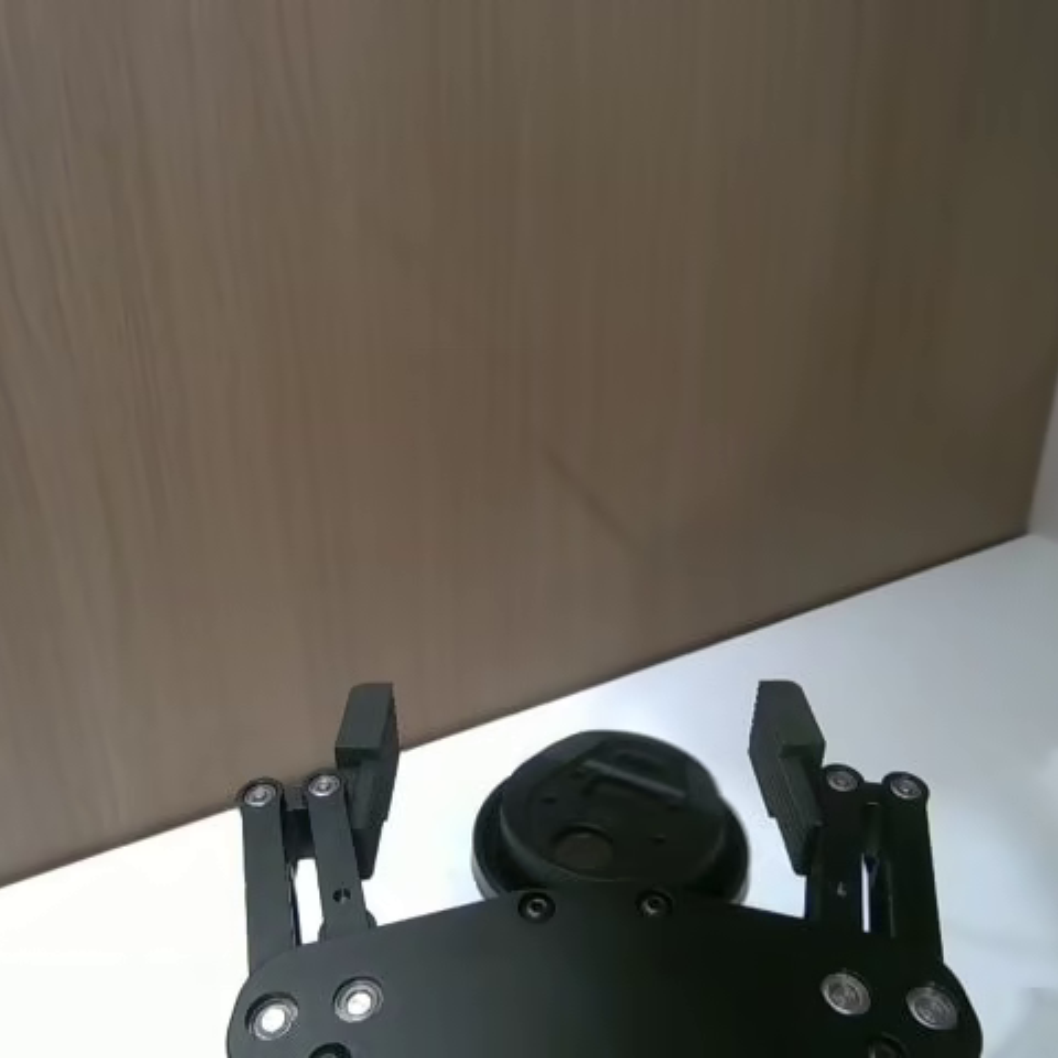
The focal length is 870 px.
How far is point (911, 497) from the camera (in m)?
0.69
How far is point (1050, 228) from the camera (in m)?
0.68
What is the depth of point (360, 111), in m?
0.37
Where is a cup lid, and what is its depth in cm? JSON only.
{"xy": [611, 814], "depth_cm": 27.5}
